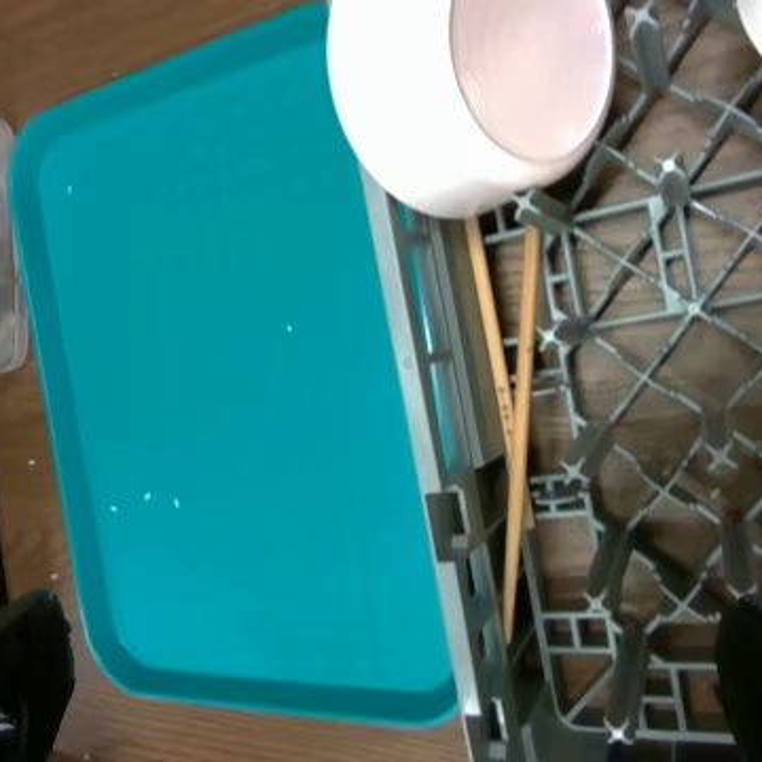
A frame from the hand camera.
1. How far left or right of the fingertips is the teal tray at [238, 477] (m)?
Left: 0.102 meters
2. If we only count the gripper's forward direction, how far is the teal tray from the fingertips (m)?
0.303 meters
